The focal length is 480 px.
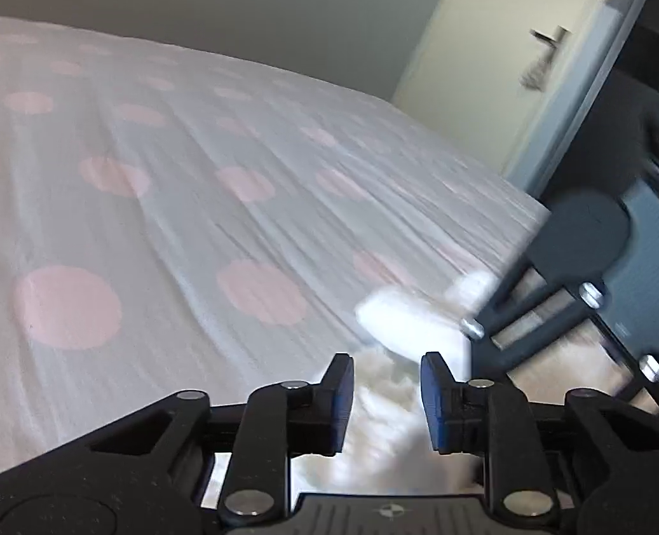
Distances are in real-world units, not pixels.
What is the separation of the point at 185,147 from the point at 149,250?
0.229m

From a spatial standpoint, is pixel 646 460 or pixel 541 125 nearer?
pixel 646 460

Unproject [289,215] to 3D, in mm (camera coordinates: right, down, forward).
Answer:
(-43, -55, 498)

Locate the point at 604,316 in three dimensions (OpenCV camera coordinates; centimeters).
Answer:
(10.6, 2.0, 16.2)

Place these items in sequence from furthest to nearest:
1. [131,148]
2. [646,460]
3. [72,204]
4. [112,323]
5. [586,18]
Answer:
[586,18] > [131,148] > [72,204] > [112,323] > [646,460]

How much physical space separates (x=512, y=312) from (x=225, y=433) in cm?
13.0

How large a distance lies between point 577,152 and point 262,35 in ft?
4.945

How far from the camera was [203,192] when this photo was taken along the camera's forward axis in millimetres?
461

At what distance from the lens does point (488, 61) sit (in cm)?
211.8

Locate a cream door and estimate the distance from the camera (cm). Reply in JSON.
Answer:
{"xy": [547, 5], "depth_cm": 184.0}

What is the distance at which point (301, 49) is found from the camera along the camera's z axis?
2.061 metres

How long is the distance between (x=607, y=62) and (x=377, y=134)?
57.89 inches

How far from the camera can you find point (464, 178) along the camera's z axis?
951mm

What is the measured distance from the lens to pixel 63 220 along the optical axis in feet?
1.077

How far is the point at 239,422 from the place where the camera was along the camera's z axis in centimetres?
10.0

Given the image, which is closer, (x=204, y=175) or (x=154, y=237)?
(x=154, y=237)

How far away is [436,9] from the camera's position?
7.538 ft

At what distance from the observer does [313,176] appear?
0.621 meters
